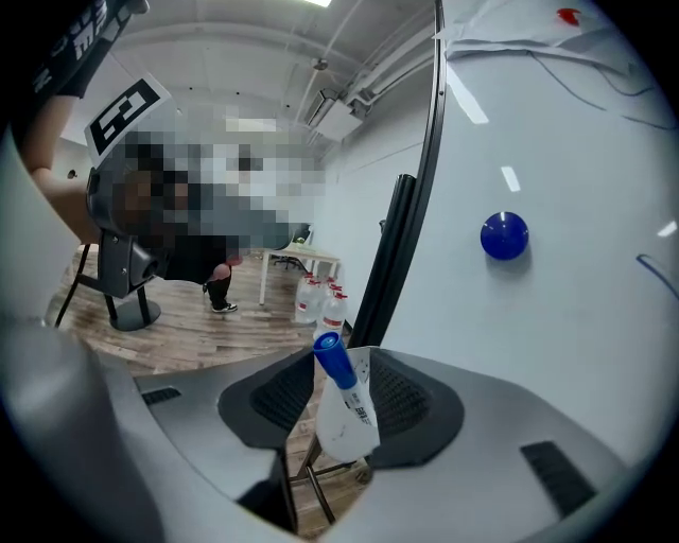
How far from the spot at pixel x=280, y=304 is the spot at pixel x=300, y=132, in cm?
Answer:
Looks like 357.9 cm.
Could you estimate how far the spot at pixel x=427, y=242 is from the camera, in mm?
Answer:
About 127 mm.
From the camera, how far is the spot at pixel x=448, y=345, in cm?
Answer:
The depth is 9.7 cm.
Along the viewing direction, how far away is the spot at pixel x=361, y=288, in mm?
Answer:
The spot at pixel x=361, y=288 sits about 1840 mm away.
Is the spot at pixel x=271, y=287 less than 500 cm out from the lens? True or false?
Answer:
True.
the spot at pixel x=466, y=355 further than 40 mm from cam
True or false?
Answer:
True.
